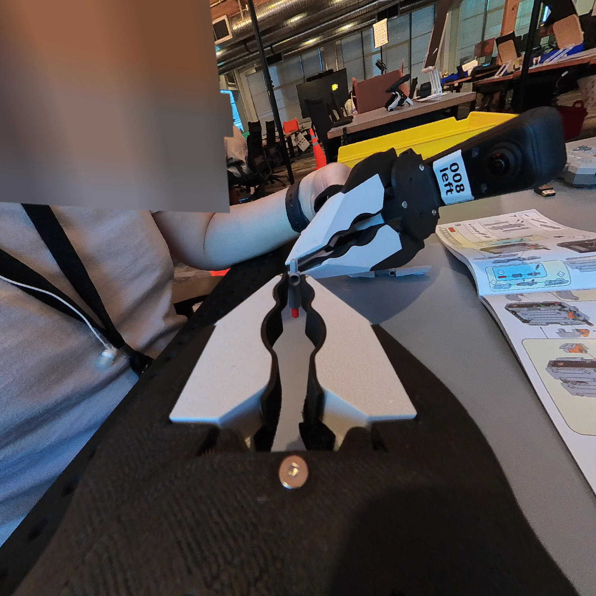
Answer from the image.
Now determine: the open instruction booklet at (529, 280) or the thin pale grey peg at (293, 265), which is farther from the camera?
the open instruction booklet
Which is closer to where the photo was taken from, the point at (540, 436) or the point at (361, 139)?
the point at (540, 436)
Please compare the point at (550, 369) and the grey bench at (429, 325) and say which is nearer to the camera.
the point at (550, 369)
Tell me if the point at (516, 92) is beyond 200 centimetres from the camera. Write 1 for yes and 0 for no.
1
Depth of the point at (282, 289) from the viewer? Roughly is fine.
approximately 12 centimetres
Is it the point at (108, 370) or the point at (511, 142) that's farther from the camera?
the point at (108, 370)
